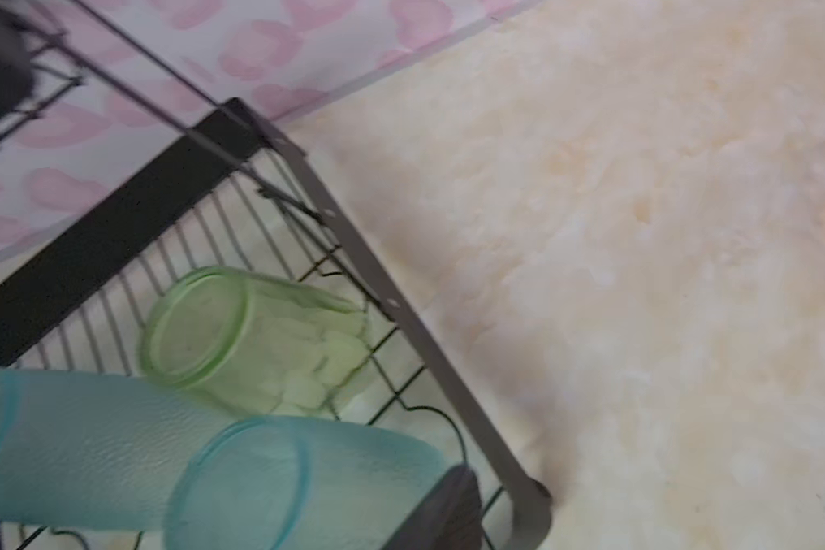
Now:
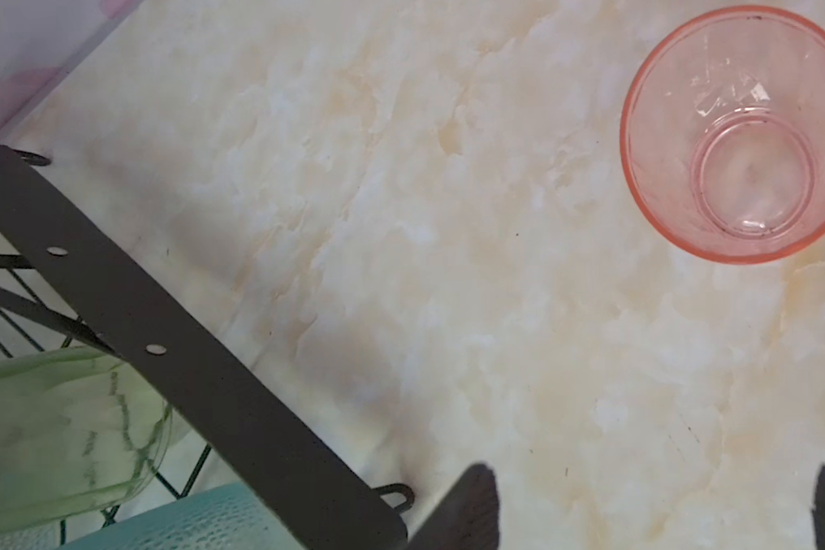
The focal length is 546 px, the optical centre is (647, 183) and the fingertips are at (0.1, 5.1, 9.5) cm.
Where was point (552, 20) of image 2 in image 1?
[742, 144]
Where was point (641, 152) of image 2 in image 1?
out of view
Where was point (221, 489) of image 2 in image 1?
[412, 438]
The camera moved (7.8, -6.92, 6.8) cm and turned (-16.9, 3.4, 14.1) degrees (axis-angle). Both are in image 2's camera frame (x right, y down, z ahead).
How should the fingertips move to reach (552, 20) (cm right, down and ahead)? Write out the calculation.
In image 1: (742, 144)
Lens distortion: small
With the camera's turn undone = (742, 144) rotated by (16.9, -3.4, -14.1) degrees = (681, -44)
Parallax in x = 681 - 552 = 129 px
Pixels from centre = 681 - 647 = 34 px
Depth = (focal length * move right - pixels from centre * move ahead) / parallax = (546 * 7.8 - 34 * 6.8) / 129 = (4258.8 - 231.2) / 129 = 4027.6 / 129 = 31.2 cm
Right of the camera: about -5.4 cm
Down from the camera: about -8.7 cm
From the fingertips = (right, down, depth) - fingertips = (-5.4, -8.7, 31.2) - (0.1, 5.1, 9.5) = (-5.5, -13.8, 21.7) cm
Between the fingers? no
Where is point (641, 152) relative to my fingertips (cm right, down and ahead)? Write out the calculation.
In image 1: out of view, so can't triangulate
Depth by eye: about 20.6 cm
Right of the camera = (x - centre x) * depth / focal length = (641 - 647) * 20.6 / 546 = -0.2 cm
Down from the camera = (y - centre y) * depth / focal length = (152 - 183) * 20.6 / 546 = -1.2 cm
From the fingertips = (right, down, depth) - fingertips = (-0.2, -1.2, 20.6) - (0.1, 5.1, 9.5) = (-0.3, -6.3, 11.1) cm
Between the fingers? no
